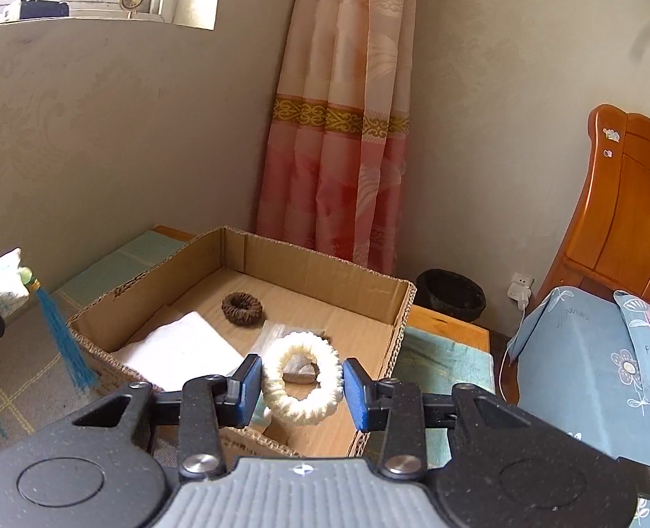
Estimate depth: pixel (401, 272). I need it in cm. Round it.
Approx. 127 centimetres

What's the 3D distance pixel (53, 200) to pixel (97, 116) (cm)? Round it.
Approx. 13 centimetres

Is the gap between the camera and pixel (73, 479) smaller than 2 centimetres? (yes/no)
No

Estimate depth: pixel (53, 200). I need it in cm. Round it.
Approx. 33 centimetres

